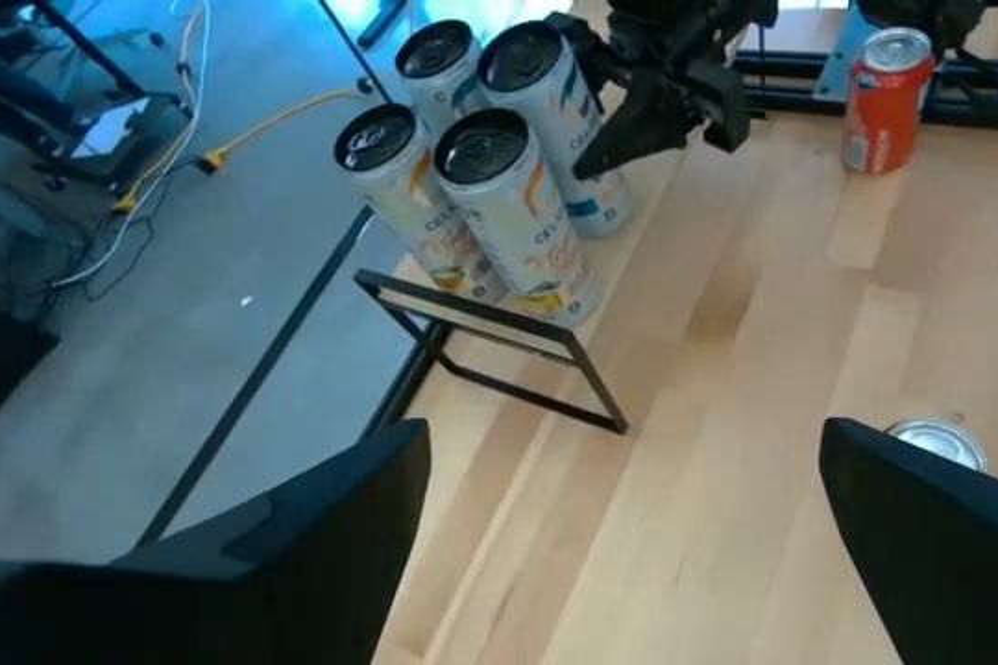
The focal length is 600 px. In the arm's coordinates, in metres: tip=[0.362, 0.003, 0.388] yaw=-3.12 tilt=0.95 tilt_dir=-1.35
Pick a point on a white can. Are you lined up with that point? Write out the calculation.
White can: at (490, 163)
Where the gripper would land if it went straight down: (723, 650)
Error right in the picture ≈ -0.076 m
Error up in the picture ≈ 0.201 m
Picture right, in the arm's axes = (cos(yaw), sin(yaw)) = (cos(-3.12), sin(-3.12)) = (-1.000, -0.022)
Picture up, in the arm's axes = (-sin(yaw), cos(yaw)) = (0.022, -1.000)
Move = error right × picture right + error up × picture up = -0.076 × (-1.000, -0.022) + 0.201 × (0.022, -1.000) = (0.080, -0.199) m
New position = tip + move = (0.362, 0.003) + (0.080, -0.199) = (0.442, -0.196) m
Length of the move = √(0.080² + (-0.199)²) = 0.214 m
Lined up (within 0.02 m)? 0.214 ≥ 0.02, so no
